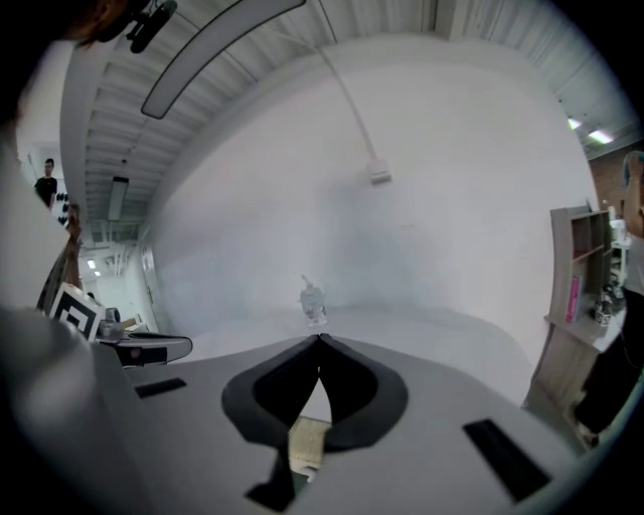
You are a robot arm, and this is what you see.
1. What depth does the camera see the surface at (201, 220) at?
(A) 150.4 cm
(B) 46.6 cm
(C) 101.7 cm
(D) 68.8 cm
(C)
2. For the surface at (184, 264) and the surface at (217, 299), how much farther from the camera is the first?
(A) 15.4 cm
(B) 11.0 cm
(A)
3. The surface at (460, 242) from the surface at (228, 193), distance?
(A) 131.9 cm
(B) 68.7 cm
(A)
4. need distance the surface at (432, 240) to the surface at (184, 264)
(A) 189.8 cm
(B) 287.9 cm
(A)
